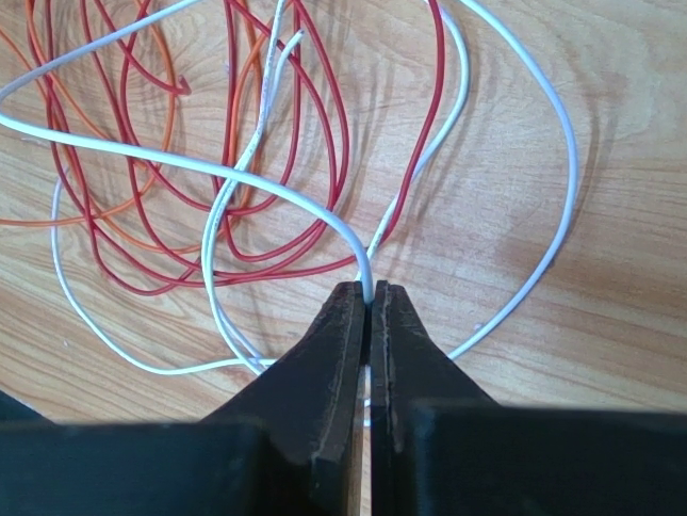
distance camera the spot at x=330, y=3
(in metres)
About 0.199 metres.

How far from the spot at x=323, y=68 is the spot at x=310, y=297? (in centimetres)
About 7.1 centimetres.

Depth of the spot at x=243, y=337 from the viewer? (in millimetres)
About 236 millimetres.

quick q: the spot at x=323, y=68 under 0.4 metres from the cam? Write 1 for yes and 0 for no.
1

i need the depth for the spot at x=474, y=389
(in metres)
About 0.089 metres.

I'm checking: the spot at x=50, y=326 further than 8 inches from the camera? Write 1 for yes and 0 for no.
1

